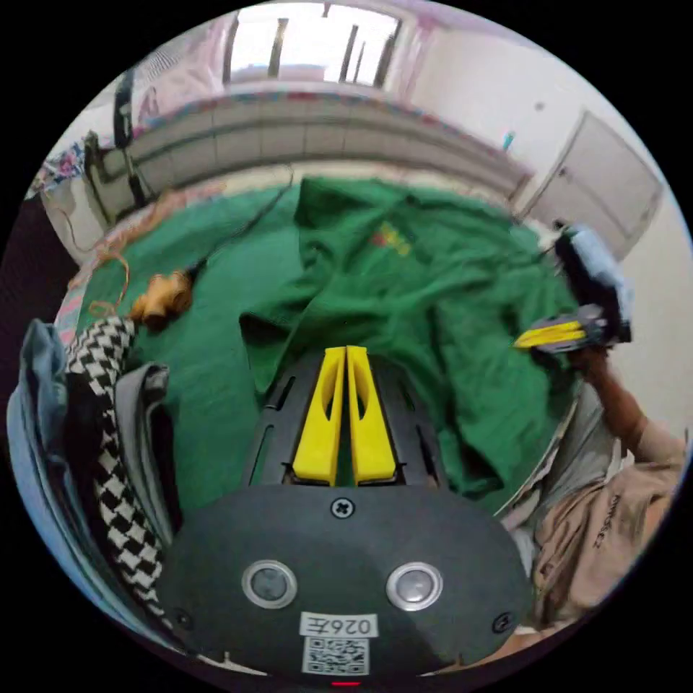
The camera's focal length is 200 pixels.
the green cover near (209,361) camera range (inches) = 9
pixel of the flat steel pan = can't see any flat steel pan
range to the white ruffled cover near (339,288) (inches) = not in this picture
